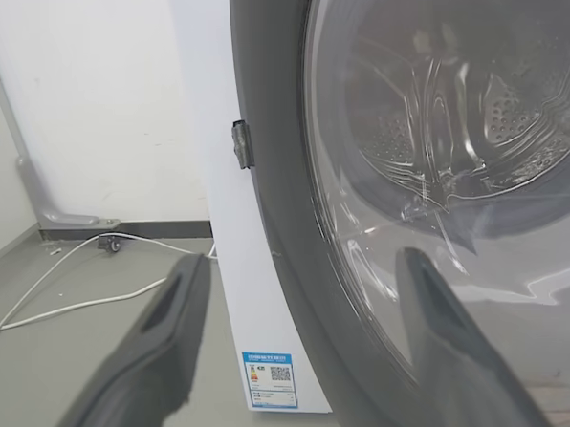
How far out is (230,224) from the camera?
0.546 meters

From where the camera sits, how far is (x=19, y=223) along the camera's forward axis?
1222 mm

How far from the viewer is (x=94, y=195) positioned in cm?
127.2

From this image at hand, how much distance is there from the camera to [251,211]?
1.743 ft

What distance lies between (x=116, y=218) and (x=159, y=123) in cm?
30.9

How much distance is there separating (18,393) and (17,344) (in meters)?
0.151

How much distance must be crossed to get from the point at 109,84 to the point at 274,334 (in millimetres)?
787

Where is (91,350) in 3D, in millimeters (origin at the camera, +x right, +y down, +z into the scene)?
(-371, 263, 918)

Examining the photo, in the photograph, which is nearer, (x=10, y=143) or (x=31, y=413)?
(x=31, y=413)

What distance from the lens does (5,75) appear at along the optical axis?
1.155 meters

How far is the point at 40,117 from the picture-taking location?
1.191 metres

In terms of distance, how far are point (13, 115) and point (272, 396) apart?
3.189 feet

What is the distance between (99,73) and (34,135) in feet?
0.840

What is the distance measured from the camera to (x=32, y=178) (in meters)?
1.249

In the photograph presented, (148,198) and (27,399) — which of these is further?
(148,198)

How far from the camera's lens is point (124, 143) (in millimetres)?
1188

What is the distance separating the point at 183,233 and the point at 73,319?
36.0cm

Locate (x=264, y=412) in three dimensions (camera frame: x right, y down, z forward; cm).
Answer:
(-3.3, 31.1, 72.4)

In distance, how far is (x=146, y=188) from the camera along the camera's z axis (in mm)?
1236

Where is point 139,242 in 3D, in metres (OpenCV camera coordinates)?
(-0.392, 0.079, 1.296)
